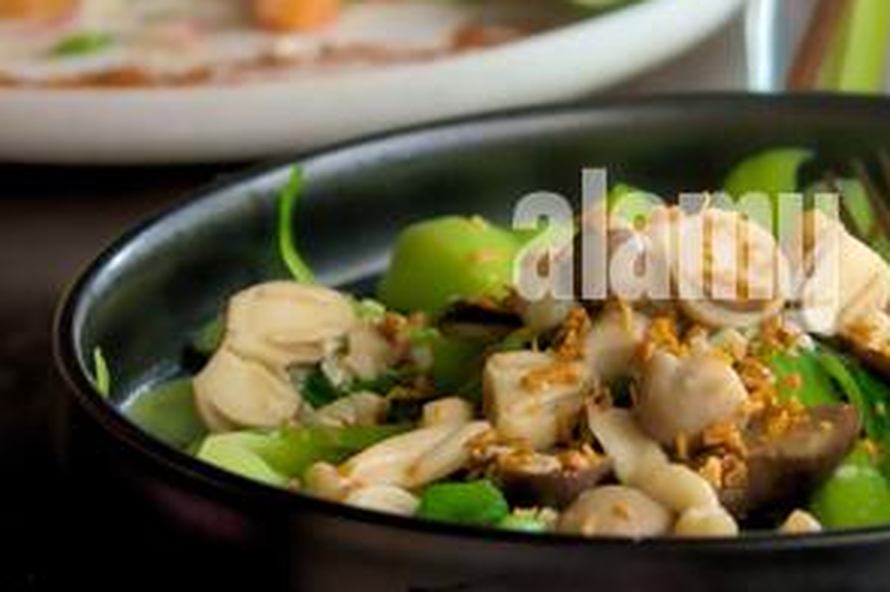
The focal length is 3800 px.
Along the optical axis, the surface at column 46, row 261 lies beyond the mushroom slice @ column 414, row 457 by 217 millimeters.
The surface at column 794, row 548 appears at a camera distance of 568 millimeters.
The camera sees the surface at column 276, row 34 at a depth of 1004 millimeters.
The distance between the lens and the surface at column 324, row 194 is 739 millimeters.
